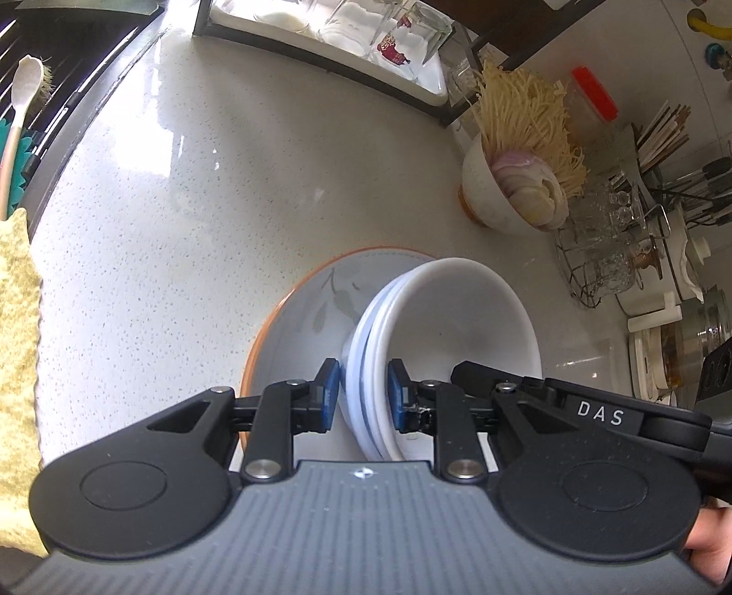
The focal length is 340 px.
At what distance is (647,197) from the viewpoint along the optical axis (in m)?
0.44

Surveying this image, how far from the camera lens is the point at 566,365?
362mm

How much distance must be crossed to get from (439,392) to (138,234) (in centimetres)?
18.7

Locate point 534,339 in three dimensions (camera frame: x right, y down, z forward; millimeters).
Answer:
(97, 30, 179)

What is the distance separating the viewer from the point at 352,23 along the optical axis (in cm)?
29.7

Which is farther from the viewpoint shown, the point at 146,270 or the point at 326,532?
the point at 146,270

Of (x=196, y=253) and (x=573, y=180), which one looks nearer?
(x=196, y=253)

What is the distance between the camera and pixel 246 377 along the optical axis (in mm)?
138

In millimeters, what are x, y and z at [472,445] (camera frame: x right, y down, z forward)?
(23, 35, 67)

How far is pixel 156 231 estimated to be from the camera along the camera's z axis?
0.18 metres

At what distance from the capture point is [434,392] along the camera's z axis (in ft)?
0.34

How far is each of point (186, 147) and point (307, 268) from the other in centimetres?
12.3

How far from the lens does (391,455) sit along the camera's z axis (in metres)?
0.12

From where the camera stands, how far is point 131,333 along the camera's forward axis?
0.16 metres

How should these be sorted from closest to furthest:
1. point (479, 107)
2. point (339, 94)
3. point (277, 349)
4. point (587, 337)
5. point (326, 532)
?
point (326, 532), point (277, 349), point (479, 107), point (339, 94), point (587, 337)

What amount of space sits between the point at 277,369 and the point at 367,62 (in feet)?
0.97

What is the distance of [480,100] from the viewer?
26.0 centimetres

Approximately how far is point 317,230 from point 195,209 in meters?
0.09

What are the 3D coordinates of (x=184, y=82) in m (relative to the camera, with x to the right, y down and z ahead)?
(-0.146, -0.164, 0.211)

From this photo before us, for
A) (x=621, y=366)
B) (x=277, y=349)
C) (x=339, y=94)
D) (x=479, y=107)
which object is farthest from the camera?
(x=621, y=366)

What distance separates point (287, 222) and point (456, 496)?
206 mm

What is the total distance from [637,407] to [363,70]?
349 millimetres

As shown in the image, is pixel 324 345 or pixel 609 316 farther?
pixel 609 316
